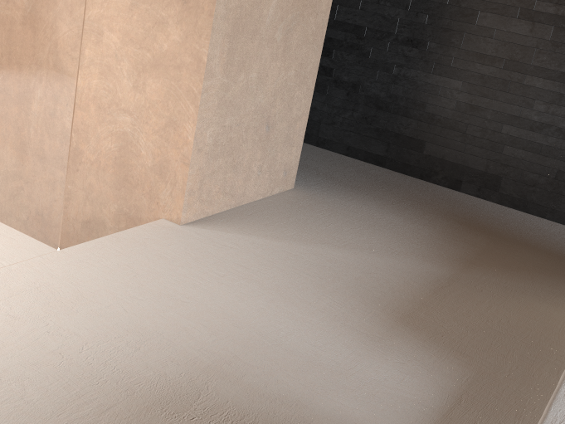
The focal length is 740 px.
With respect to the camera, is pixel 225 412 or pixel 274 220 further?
pixel 274 220

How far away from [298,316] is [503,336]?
44.1 inches

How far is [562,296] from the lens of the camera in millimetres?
4637

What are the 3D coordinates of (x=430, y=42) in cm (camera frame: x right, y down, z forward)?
(130, -149, 643)

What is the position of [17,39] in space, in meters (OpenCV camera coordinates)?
(-1.16, -0.75, 3.18)

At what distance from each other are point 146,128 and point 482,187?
326 centimetres

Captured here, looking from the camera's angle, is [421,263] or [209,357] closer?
[209,357]

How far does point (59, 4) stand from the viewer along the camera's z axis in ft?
10.9

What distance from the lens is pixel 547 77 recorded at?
602cm

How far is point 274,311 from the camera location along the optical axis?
145 inches

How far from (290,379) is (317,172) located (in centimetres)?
335

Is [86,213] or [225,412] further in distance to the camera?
[86,213]

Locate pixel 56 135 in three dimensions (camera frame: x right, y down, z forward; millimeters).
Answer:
(-1106, -373, 3570)

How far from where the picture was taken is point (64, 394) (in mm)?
2722

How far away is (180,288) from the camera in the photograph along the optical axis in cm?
372

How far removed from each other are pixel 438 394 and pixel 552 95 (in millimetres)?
3643

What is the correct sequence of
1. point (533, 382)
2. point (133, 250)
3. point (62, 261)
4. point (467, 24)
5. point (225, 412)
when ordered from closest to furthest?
point (225, 412), point (533, 382), point (62, 261), point (133, 250), point (467, 24)

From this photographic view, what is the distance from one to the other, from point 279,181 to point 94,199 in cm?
137

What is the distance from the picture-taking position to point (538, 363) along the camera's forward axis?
371 centimetres

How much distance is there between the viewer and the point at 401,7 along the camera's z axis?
6.49m

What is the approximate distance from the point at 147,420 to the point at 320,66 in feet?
16.0

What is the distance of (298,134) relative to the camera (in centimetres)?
549

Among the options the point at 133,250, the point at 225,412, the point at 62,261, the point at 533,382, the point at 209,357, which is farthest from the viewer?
the point at 133,250
